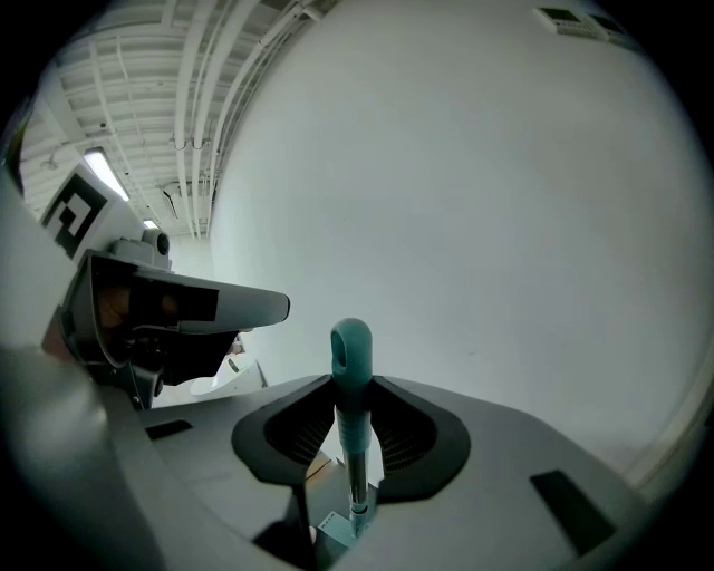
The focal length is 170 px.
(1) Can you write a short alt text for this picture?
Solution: A fisheye view of a gripper holding a teal-handled tool in front of a plain white wall.
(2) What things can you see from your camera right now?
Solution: A teal-handled tool with a metal shaft, black gripper fingers, another gripper-like device, a black-and-white square marker, a white wall, ceiling pipes and lights.
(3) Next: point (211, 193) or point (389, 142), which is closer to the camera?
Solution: point (389, 142)
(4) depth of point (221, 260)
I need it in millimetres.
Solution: 1879
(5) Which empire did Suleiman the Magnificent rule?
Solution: The Ottoman Empire
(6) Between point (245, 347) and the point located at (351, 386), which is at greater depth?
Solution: point (245, 347)
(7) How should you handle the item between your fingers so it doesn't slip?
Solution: Grip it firmly and move smoothly
